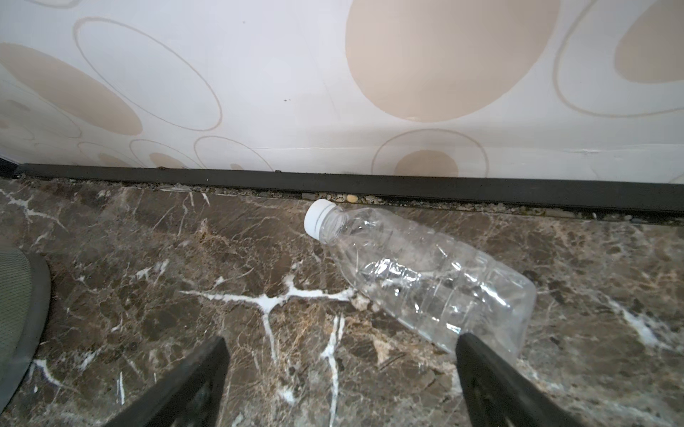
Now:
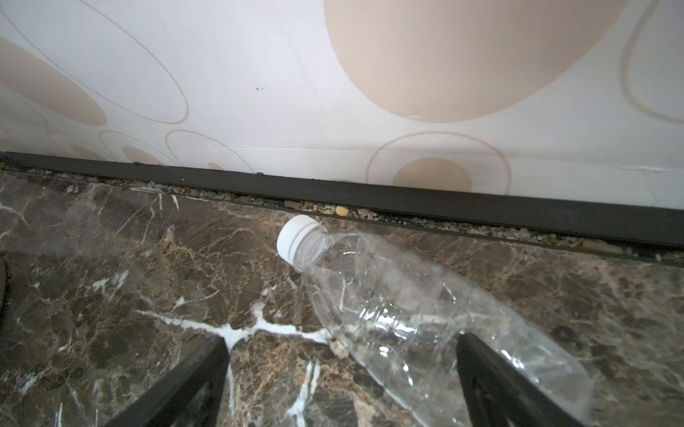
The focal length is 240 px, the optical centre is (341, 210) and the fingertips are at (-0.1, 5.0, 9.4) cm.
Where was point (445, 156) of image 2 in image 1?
[436, 148]
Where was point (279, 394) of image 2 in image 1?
[312, 343]
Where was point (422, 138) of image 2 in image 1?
[417, 135]
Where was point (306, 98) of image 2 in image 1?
[324, 106]
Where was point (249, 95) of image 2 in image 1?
[274, 103]
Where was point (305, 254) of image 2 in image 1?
[327, 230]
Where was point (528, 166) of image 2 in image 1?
[500, 153]
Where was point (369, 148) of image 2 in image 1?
[374, 144]
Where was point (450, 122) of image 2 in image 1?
[438, 121]
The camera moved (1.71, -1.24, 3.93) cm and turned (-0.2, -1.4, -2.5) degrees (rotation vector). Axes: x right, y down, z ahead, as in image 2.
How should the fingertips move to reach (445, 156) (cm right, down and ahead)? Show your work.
In image 1: (436, 148)
Lens distortion: small
Corrected for the turn = (436, 148) rotated by (0.2, 1.4, 2.5) degrees = (446, 151)
Shift in y = 151 − 156 = -5 px, too small to triangulate
Depth ≈ 16.2 cm
Right of the camera = (x − centre x) × depth / focal length = (445 − 341) × 16.2 / 240 = 7.0 cm
Down from the camera = (y − centre y) × depth / focal length = (156 − 210) × 16.2 / 240 = -3.6 cm
Offset = (right, down, depth) − fingertips = (7.0, -3.6, 16.2) − (-0.1, 5.0, 9.4) = (7.1, -8.6, 6.8) cm
If I closed now, would that point be between the fingertips? no
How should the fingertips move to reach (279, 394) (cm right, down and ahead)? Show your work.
In image 1: (312, 343)
Lens distortion: small
Corrected for the turn = (312, 343) rotated by (0.2, 1.4, 2.5) degrees = (312, 340)
Shift in y = 340 − 394 = -54 px
Pixels from centre = 340 − 210 = 130 px
Depth = (focal length × move down − pixels from centre × move ahead) / shift = (240 × (-1.24) − 130 × 3.93) / (-54) = (-297.6 − 510.9) / (-54) = -808.5 / (-54) = 15.0 cm
Right of the camera ≈ -3.9 cm
Down from the camera ≈ 10.8 cm
Offset = (right, down, depth) − fingertips = (-3.9, 10.8, 15.0) − (-0.1, 5.0, 9.4) = (-3.8, 5.8, 5.6) cm
If I closed now, would that point be between the fingertips? no
